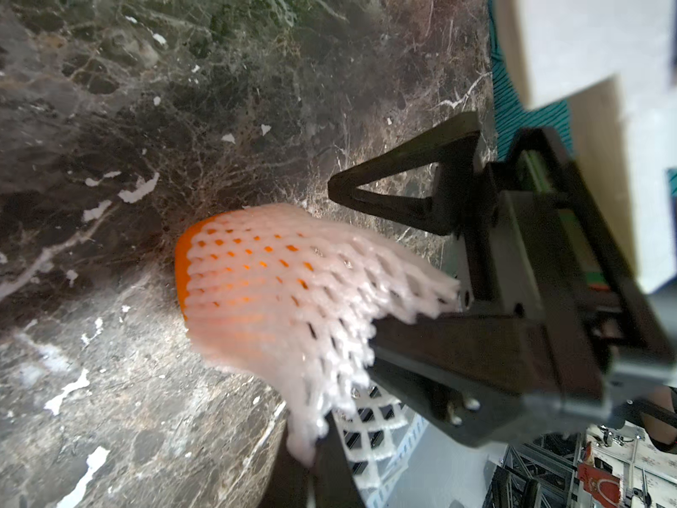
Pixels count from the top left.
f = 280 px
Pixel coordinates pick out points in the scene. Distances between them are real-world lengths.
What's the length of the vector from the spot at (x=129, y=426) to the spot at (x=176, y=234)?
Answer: About 10 cm.
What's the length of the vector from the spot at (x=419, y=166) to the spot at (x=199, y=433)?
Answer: About 19 cm.
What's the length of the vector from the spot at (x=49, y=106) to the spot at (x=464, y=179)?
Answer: About 19 cm.
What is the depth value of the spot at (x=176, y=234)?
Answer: About 15 cm.
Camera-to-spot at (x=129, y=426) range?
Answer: About 14 cm.
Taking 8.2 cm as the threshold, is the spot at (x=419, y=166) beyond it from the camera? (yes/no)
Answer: Yes.
